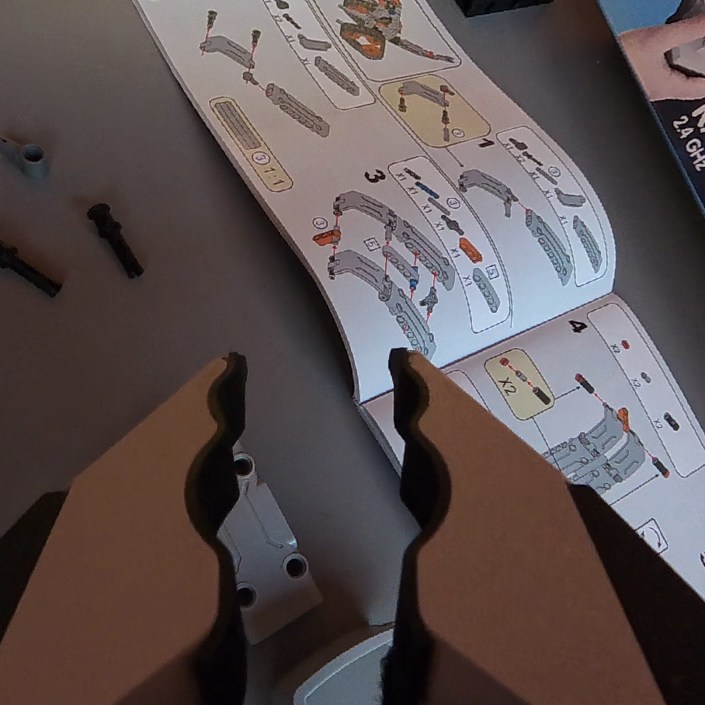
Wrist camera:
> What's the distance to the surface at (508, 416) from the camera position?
8.4 inches
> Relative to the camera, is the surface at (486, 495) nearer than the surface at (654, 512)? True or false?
True
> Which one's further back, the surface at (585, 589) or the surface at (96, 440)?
The surface at (96, 440)
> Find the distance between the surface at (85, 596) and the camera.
2.9 inches
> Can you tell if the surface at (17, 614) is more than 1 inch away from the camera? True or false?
True
